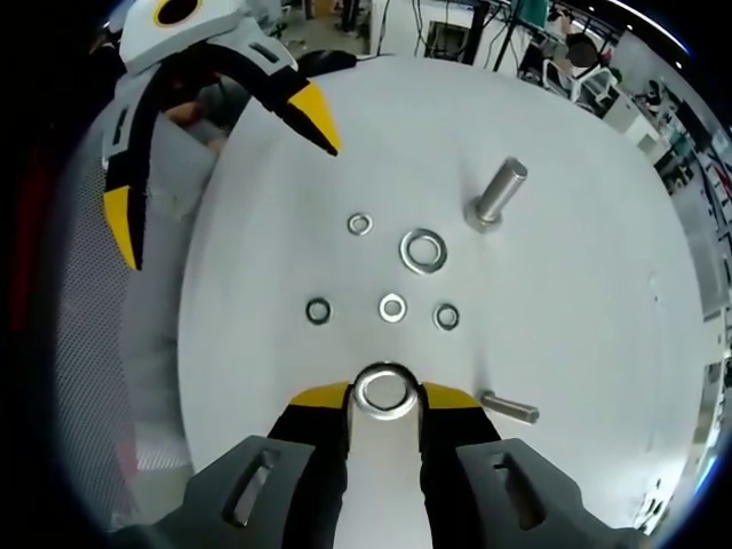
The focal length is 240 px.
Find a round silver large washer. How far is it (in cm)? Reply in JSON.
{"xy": [415, 235], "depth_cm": 17.7}
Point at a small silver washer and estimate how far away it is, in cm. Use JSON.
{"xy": [392, 297], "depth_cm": 16.1}
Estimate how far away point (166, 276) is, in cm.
17.2
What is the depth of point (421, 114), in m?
0.228
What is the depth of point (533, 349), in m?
0.151
